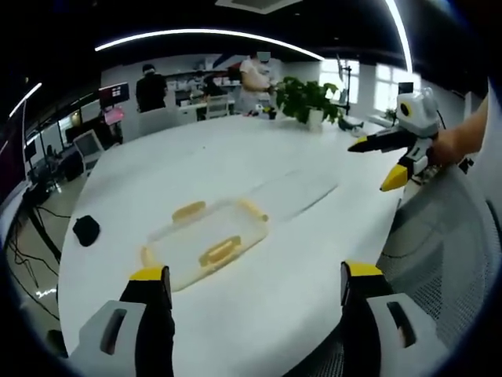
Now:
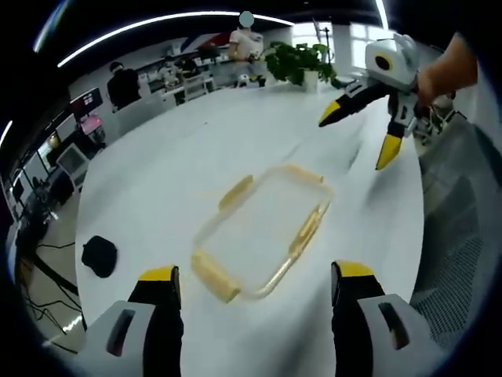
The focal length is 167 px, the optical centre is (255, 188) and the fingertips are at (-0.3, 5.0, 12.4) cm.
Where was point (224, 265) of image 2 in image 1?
[160, 259]
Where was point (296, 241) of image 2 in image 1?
[205, 257]
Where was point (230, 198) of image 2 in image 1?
[181, 214]
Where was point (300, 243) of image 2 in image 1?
[211, 260]
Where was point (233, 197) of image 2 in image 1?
[185, 215]
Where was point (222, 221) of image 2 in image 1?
[175, 229]
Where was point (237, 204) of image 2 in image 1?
[191, 220]
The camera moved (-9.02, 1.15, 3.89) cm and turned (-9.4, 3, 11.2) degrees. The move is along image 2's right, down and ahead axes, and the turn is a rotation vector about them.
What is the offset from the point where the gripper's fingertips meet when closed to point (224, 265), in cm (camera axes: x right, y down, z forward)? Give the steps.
Same point in image 1: (160, 259)
Lens distortion: too large to triangulate
Estimated depth ≈ 16.3 cm
Right of the camera ≈ -3.3 cm
Down from the camera ≈ 8.2 cm
From the fingertips = (right, down, depth) - fingertips = (-3.3, 8.2, 16.3) - (-0.3, 5.0, 12.4) = (-3.0, 3.2, 3.9) cm
Between the fingers? no
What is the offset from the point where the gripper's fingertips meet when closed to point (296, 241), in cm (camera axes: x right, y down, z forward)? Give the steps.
Same point in image 1: (205, 257)
Lens distortion: too large to triangulate
Estimated depth ≈ 14.4 cm
Right of the camera ≈ 3.8 cm
Down from the camera ≈ 4.8 cm
From the fingertips = (right, down, depth) - fingertips = (3.8, 4.8, 14.4) - (-0.3, 5.0, 12.4) = (4.1, -0.2, 2.0) cm
Between the fingers? no
